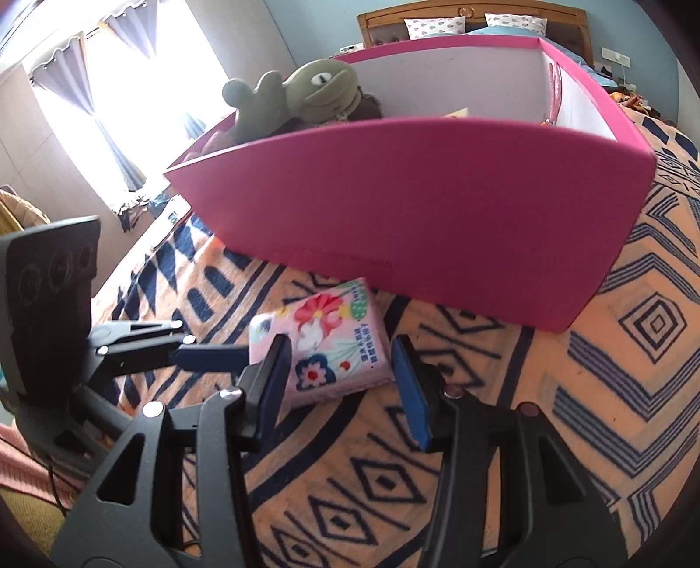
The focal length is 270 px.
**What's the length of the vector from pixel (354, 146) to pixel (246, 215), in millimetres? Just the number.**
107

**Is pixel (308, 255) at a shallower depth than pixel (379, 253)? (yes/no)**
no

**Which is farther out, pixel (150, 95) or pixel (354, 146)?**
pixel (150, 95)

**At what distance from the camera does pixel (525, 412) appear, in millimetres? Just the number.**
63

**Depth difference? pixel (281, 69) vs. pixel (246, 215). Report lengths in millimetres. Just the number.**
1951

